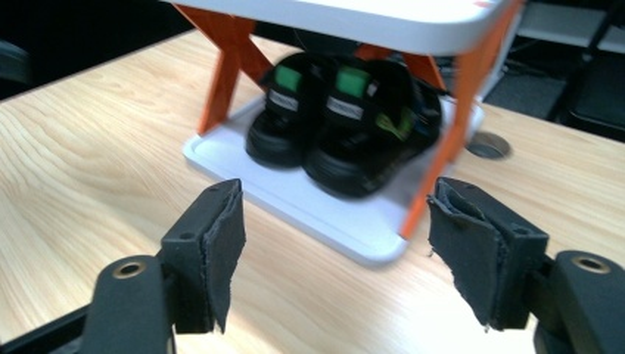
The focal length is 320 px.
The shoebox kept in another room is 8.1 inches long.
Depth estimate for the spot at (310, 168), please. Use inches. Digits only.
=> 11.0
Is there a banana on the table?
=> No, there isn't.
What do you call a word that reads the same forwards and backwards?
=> A word that reads the same forwards and backwards is called a palindrome.
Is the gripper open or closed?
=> It is open.
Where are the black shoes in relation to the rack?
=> The black shoes are on the lower white shelf of the rack.
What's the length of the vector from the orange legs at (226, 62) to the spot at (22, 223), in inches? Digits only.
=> 9.2
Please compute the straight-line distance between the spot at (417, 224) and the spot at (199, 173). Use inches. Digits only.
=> 8.4
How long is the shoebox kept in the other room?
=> The shoebox is 8.1 inches long.
